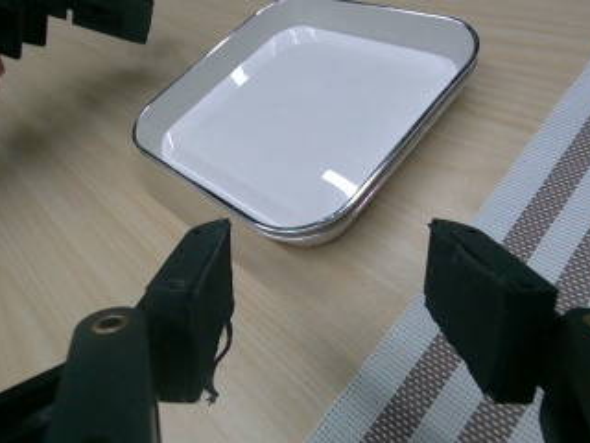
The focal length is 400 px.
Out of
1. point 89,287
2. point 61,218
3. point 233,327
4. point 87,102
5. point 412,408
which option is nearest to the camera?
point 412,408

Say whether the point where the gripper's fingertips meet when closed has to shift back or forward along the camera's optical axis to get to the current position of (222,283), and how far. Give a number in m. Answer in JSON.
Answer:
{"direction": "back", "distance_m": 0.028}

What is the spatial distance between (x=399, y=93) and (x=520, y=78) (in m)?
0.06

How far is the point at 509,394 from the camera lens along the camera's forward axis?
0.228ft

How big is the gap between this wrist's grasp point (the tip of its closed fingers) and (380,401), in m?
0.07

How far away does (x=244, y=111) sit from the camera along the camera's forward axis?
0.24m

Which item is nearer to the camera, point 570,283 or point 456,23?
point 570,283

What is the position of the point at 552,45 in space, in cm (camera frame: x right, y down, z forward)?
(13.9, -9.5, 21.5)

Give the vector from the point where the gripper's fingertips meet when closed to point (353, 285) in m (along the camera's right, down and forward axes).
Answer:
(0.015, 0.020, 0.054)

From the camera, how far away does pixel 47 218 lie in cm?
24.1

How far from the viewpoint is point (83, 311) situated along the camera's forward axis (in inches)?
7.66

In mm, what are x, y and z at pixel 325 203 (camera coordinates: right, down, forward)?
(14, -8, 190)

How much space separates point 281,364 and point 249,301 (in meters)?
0.03

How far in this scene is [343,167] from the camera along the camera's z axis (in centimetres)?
19.9

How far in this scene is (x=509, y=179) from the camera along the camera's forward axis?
0.573 ft

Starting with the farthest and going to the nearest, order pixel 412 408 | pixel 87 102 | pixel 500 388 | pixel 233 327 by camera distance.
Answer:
pixel 87 102, pixel 233 327, pixel 412 408, pixel 500 388

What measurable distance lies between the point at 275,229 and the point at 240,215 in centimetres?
1.9

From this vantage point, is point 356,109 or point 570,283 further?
point 356,109

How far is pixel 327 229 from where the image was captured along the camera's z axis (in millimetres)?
161

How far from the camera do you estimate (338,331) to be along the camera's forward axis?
0.16 metres

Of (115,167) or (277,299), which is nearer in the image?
(277,299)

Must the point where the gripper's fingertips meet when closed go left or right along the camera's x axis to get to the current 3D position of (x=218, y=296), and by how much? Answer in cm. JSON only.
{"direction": "left", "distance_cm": 2.4}

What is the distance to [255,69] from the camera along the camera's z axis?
26.6 cm

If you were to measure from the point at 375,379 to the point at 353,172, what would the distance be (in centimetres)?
9.6

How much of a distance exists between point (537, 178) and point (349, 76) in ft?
0.39

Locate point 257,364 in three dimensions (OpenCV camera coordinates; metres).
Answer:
(-0.015, 0.056, 0.158)
